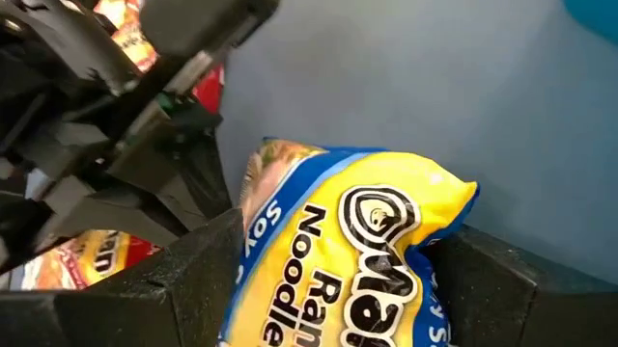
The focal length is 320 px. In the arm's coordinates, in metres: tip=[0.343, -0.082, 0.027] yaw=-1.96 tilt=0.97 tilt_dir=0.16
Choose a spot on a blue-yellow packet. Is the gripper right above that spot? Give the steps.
Blue-yellow packet: pixel (357, 252)
Where the gripper would land: (339, 225)
Offset right in the picture: about 0.014 m
Offset up in the picture: about -0.014 m
Picture right, in the arm's axes = (cos(yaw), sin(yaw)) = (cos(-1.96), sin(-1.96)) = (-0.379, -0.925)
Picture up, in the arm's axes = (-sin(yaw), cos(yaw)) = (0.925, -0.379)
Move = offset right * picture right + offset up * picture up = 0.014 * (-0.379, -0.925) + (-0.014) * (0.925, -0.379) = (-0.018, -0.008) m
New position = tip + move = (0.343, -0.082) + (-0.018, -0.008) = (0.325, -0.090) m
Distance to move = sqrt((-0.018)^2 + (-0.008)^2) = 0.01970 m
Lined up (within 0.02 m)? 0.01970 < 0.02, so yes
